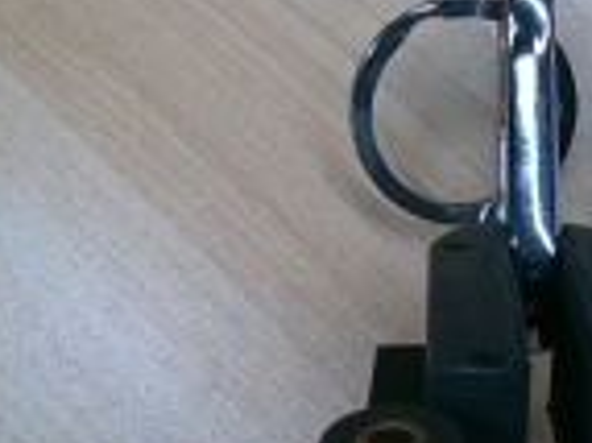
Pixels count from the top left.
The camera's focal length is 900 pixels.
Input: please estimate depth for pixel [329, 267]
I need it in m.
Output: 0.126 m
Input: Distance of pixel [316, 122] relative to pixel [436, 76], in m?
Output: 0.018 m
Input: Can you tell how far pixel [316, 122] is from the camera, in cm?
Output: 13.1 cm
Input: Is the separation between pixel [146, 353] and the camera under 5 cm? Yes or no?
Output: no
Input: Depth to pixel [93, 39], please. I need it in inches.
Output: 5.6 in
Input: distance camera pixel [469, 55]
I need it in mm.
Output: 128 mm
